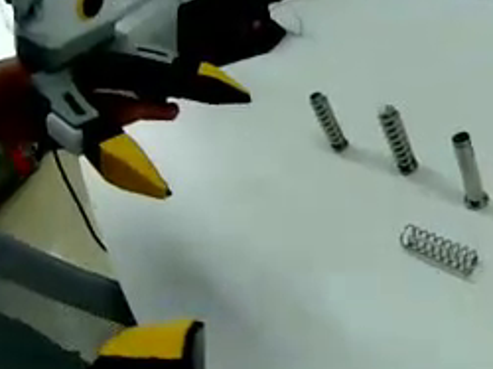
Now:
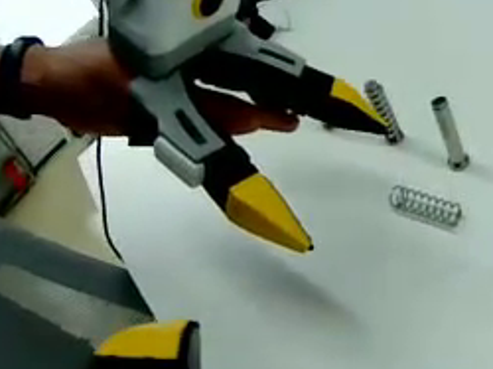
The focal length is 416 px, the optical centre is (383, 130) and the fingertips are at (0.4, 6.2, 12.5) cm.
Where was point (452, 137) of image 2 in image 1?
[472, 175]
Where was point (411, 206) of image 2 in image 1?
[423, 247]
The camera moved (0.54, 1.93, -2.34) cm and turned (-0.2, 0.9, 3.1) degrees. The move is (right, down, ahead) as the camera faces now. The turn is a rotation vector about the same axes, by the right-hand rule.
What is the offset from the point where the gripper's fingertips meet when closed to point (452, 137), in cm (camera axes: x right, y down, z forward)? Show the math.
Match in image 1: (472, 175)
Lens distortion: small
With the camera's turn undone = (472, 175) rotated by (0.2, -0.9, -3.1) degrees = (467, 169)
Parallax in y = 169 - 137 = 32 px
Pixels from centre = 169 - 130 = 39 px
Depth = (focal length * move down - pixels from centre * move ahead) / parallax = (416 * 1.93 - 39 * (-2.34)) / 32 = (802.88 - (-91.26)) / 32 = 894.14 / 32 = 27.9 cm
Right of the camera = (x - centre x) * depth / focal length = (452 - 383) * 27.9 / 416 = 4.6 cm
Down from the camera = (y - centre y) * depth / focal length = (137 - 130) * 27.9 / 416 = 0.5 cm
From the fingertips = (right, down, depth) - fingertips = (4.6, 0.5, 27.9) - (0.4, 6.2, 12.5) = (4.2, -5.7, 15.4) cm
Is that point where the fingertips would close? no
